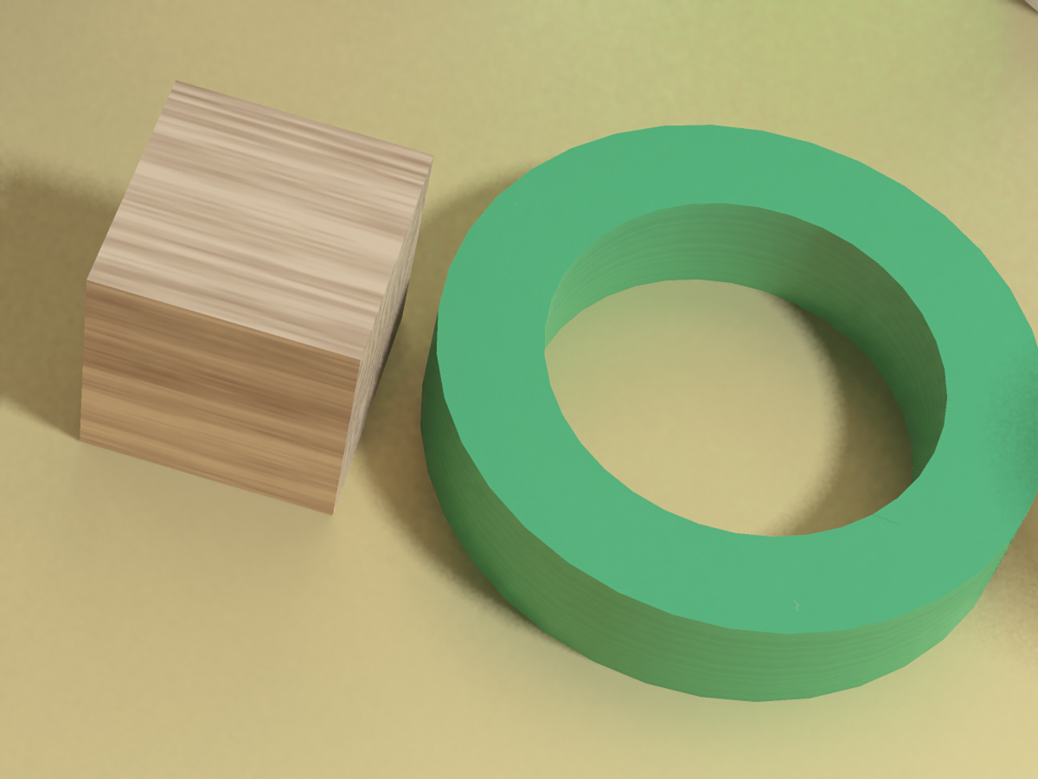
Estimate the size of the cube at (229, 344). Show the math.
Actual size ≈ 6.8 cm
Opposite edges: (192, 473), (297, 116)
Apparent size = √((297 - 192)² + (473 - 116)²) = 372 px
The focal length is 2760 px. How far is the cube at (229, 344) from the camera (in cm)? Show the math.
Distance = focal length · actual size / apparent size = 2760 · 6.8 / 372 = 50.5 cm
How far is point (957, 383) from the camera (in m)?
0.515
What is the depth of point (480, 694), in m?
0.488
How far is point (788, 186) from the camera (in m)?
0.537
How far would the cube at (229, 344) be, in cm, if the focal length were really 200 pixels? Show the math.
Distance = focal length · actual size / apparent size = 200 · 6.8 / 372 = 3.7 cm
